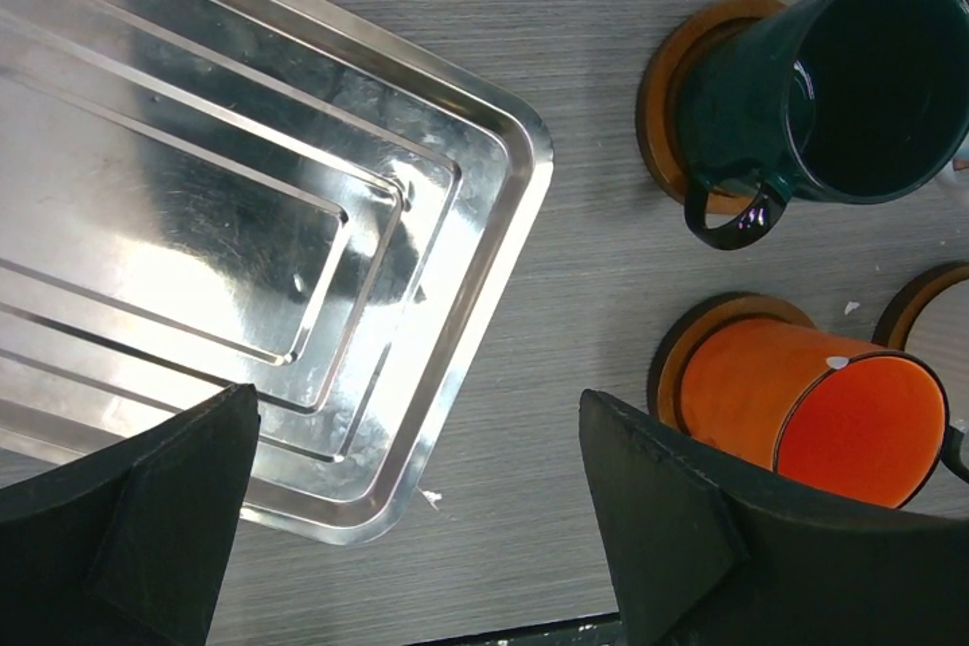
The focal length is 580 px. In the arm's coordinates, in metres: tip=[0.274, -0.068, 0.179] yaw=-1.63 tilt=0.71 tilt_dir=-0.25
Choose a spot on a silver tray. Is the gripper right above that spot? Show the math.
Silver tray: at (198, 194)
Where the gripper would land: (372, 306)
Gap right in the picture ≈ -0.085 m
Gap up in the picture ≈ 0.058 m
Picture right, in the arm's axes = (cos(yaw), sin(yaw)) = (cos(-1.63), sin(-1.63)) = (-0.059, -0.998)
Picture up, in the arm's axes = (-sin(yaw), cos(yaw)) = (0.998, -0.059)
Move = gap right · picture right + gap up · picture up = -0.085 · (-0.059, -0.998) + 0.058 · (0.998, -0.059) = (0.063, 0.081) m
Target = tip + move = (0.274, -0.068) + (0.063, 0.081) = (0.337, 0.013) m
Distance to move = √(0.063² + 0.081²) = 0.103 m
Lined up (within 0.02 m)? 0.103 ≥ 0.02, so no
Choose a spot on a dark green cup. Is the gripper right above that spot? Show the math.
Dark green cup: at (828, 104)
Where the gripper would land: (372, 306)
Gap right in the picture ≈ 0.232 m
Gap up in the picture ≈ 0.104 m
Picture right, in the arm's axes = (cos(yaw), sin(yaw)) = (cos(-1.63), sin(-1.63)) = (-0.059, -0.998)
Picture up, in the arm's axes = (-sin(yaw), cos(yaw)) = (0.998, -0.059)
Move = gap right · picture right + gap up · picture up = 0.232 · (-0.059, -0.998) + 0.104 · (0.998, -0.059) = (0.090, -0.238) m
Target = tip + move = (0.274, -0.068) + (0.090, -0.238) = (0.364, -0.306) m
Distance to move = √(0.090² + (-0.238)²) = 0.254 m
Lined up (within 0.02 m)? 0.254 ≥ 0.02, so no
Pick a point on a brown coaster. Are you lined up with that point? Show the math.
Brown coaster: at (705, 30)
Where the gripper would land: (372, 306)
Gap right in the picture ≈ 0.171 m
Gap up in the picture ≈ 0.141 m
Picture right, in the arm's axes = (cos(yaw), sin(yaw)) = (cos(-1.63), sin(-1.63)) = (-0.059, -0.998)
Picture up, in the arm's axes = (-sin(yaw), cos(yaw)) = (0.998, -0.059)
Move = gap right · picture right + gap up · picture up = 0.171 · (-0.059, -0.998) + 0.141 · (0.998, -0.059) = (0.131, -0.179) m
Target = tip + move = (0.274, -0.068) + (0.131, -0.179) = (0.405, -0.247) m
Distance to move = √(0.131² + (-0.179)²) = 0.222 m
Lined up (within 0.02 m)? 0.222 ≥ 0.02, so no
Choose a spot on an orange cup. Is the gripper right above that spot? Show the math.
Orange cup: at (868, 409)
Where the gripper would land: (372, 306)
Gap right in the picture ≈ 0.234 m
Gap up in the picture ≈ -0.045 m
Picture right, in the arm's axes = (cos(yaw), sin(yaw)) = (cos(-1.63), sin(-1.63)) = (-0.059, -0.998)
Picture up, in the arm's axes = (-sin(yaw), cos(yaw)) = (0.998, -0.059)
Move = gap right · picture right + gap up · picture up = 0.234 · (-0.059, -0.998) + (-0.045) · (0.998, -0.059) = (-0.059, -0.231) m
Target = tip + move = (0.274, -0.068) + (-0.059, -0.231) = (0.215, -0.299) m
Distance to move = √((-0.059)² + (-0.231)²) = 0.238 m
Lined up (within 0.02 m)? 0.238 ≥ 0.02, so no
